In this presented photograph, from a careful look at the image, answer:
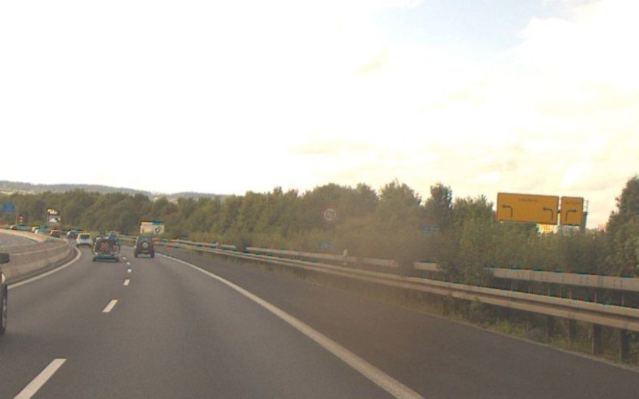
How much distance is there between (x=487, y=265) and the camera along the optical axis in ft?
94.3

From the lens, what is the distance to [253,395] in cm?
1355

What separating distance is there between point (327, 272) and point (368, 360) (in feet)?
124

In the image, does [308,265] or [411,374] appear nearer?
[411,374]

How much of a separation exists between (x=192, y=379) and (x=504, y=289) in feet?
52.0

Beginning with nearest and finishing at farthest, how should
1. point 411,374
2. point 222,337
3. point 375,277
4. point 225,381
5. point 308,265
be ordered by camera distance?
1. point 225,381
2. point 411,374
3. point 222,337
4. point 375,277
5. point 308,265

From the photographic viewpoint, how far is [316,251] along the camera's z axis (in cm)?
6119

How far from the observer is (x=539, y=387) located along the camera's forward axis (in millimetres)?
14979

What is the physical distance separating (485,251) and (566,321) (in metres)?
5.06

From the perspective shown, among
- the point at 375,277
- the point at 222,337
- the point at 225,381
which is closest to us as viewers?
the point at 225,381

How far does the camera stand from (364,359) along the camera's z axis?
18.0 metres

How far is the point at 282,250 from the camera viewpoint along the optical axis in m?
72.8

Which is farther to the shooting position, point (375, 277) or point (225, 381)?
point (375, 277)

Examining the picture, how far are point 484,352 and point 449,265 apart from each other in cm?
1206

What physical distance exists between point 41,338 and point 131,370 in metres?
5.63

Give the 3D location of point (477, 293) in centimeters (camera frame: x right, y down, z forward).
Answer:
(348, 198, 2944)

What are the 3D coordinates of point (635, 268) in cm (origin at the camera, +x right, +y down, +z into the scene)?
(489, 103, 2093)

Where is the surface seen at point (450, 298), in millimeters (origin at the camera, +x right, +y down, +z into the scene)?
(3088, 2234, 31528)

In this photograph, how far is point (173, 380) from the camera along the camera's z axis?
1482 centimetres

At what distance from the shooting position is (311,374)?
15.7 meters

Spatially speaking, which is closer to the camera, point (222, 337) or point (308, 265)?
point (222, 337)

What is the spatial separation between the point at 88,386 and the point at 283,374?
266 centimetres

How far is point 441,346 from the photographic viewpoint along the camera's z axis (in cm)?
2057
